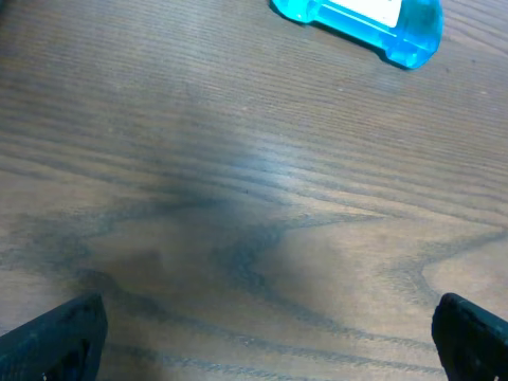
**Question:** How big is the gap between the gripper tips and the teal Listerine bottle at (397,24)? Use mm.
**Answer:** 240 mm

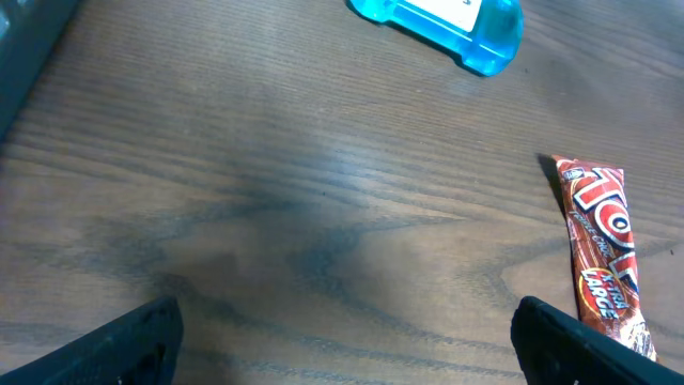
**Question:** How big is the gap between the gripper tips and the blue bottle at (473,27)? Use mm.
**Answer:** 238 mm

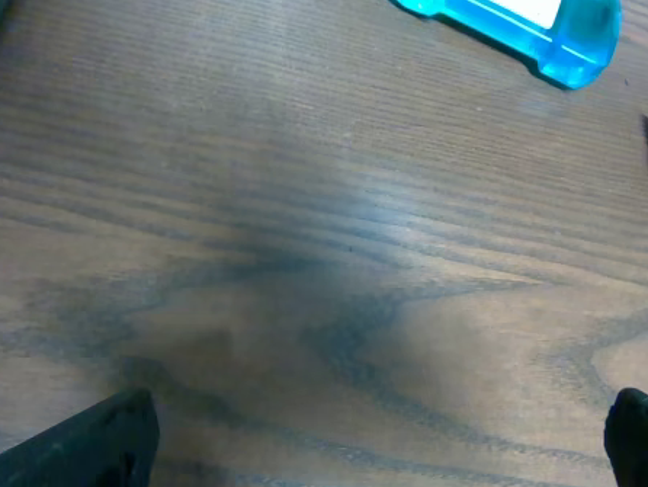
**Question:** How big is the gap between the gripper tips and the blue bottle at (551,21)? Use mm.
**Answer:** 237 mm

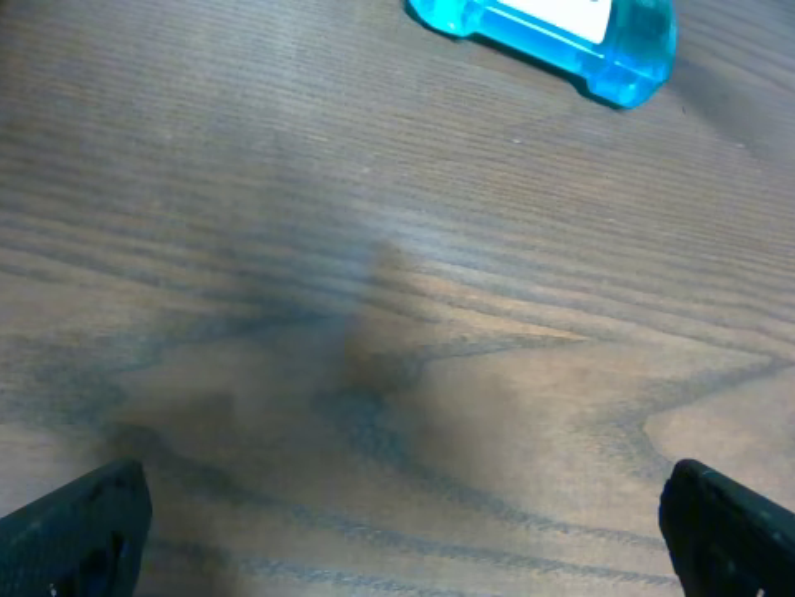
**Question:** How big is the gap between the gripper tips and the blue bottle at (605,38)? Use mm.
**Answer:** 240 mm

